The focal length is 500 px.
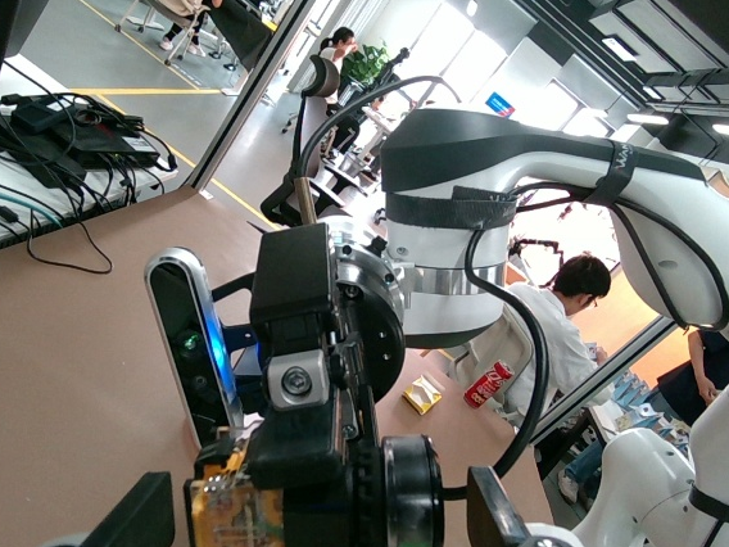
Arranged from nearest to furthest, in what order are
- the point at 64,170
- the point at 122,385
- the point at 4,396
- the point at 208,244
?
the point at 4,396
the point at 122,385
the point at 64,170
the point at 208,244

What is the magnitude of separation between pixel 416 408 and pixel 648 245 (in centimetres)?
90.6

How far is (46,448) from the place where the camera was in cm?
57.2

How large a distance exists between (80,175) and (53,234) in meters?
0.217

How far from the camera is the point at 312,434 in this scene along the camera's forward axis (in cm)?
16.9

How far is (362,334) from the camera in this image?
28.6cm

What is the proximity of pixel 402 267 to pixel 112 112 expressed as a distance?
1.145 m

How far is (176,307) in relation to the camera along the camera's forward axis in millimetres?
231

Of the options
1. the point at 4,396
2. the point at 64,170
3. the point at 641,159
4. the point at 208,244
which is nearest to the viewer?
the point at 641,159

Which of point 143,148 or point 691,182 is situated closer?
point 691,182

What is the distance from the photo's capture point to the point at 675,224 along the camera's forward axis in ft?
1.358

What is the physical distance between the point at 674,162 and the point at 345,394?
359 mm

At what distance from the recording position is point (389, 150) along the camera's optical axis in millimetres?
396

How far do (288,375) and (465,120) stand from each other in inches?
10.76

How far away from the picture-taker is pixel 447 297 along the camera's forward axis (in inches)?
15.99

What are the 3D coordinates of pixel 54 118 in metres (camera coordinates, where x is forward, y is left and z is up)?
(1.055, 0.664, 0.331)

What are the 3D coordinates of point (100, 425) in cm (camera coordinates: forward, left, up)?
(64.0, 34.9, -20.1)

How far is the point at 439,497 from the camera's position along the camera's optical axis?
0.588 ft

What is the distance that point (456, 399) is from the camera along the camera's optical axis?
4.812 ft

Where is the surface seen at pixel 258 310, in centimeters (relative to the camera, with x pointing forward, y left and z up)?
(19.1, 4.1, -1.4)

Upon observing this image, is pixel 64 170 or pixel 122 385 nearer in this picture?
pixel 122 385

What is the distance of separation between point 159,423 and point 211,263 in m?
0.496

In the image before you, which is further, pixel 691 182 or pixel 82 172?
pixel 82 172
